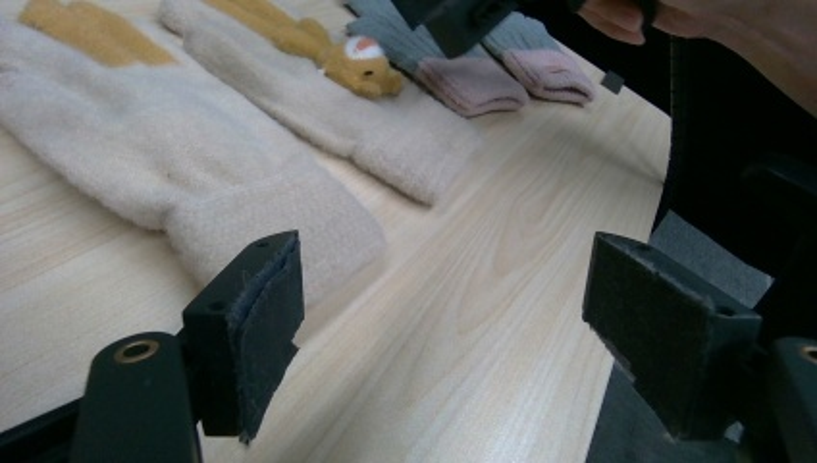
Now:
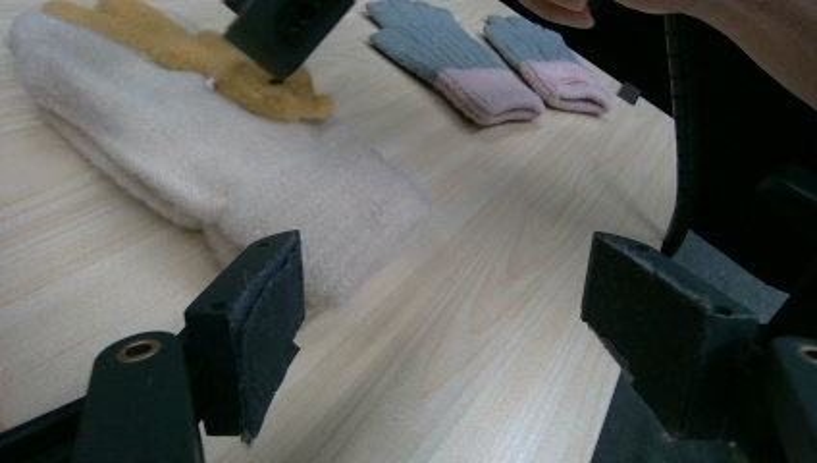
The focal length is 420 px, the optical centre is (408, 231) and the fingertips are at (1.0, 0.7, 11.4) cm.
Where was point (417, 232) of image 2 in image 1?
[399, 229]
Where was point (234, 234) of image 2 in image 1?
[204, 236]
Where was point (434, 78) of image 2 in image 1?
[414, 67]
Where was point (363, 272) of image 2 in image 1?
[351, 274]
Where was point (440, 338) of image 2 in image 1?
[425, 340]
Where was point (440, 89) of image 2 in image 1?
[420, 79]
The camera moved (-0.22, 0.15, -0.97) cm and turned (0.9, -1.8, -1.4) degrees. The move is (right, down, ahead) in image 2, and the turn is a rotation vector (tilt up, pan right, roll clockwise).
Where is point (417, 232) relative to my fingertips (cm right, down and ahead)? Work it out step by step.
Match in image 1: (399, 229)
Lens distortion: small
With the camera's turn undone = (399, 229) rotated by (-0.9, 1.8, 1.4) degrees = (412, 236)
Parallax in x = 412 − 417 = -5 px, too small to triangulate
Depth ≈ 21.3 cm
Right of the camera = (x − centre x) × depth ÷ focal length = (417 − 408) × 21.3 ÷ 420 = 0.5 cm
Down from the camera = (y − centre y) × depth ÷ focal length = (232 − 231) × 21.3 ÷ 420 = 0.1 cm
From the fingertips = (right, down, depth) − fingertips = (0.5, 0.1, 21.3) − (1.0, 0.7, 11.4) = (-0.5, -0.6, 9.9) cm
Is that point where the fingertips would close? no
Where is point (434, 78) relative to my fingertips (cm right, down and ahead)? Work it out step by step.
Match in image 1: (414, 67)
Lens distortion: small
With the camera's turn undone = (414, 67) rotated by (-0.9, 1.8, 1.4) degrees = (431, 75)
Parallax in x = 431 − 434 = -3 px, too small to triangulate
Depth ≈ 29.7 cm
Right of the camera = (x − centre x) × depth ÷ focal length = (434 − 408) × 29.7 ÷ 420 = 1.8 cm
Down from the camera = (y − centre y) × depth ÷ focal length = (78 − 231) × 29.7 ÷ 420 = -10.8 cm
From the fingertips = (right, down, depth) − fingertips = (1.8, -10.8, 29.7) − (1.0, 0.7, 11.4) = (0.8, -11.5, 18.3) cm
Is that point where the fingertips would close? no
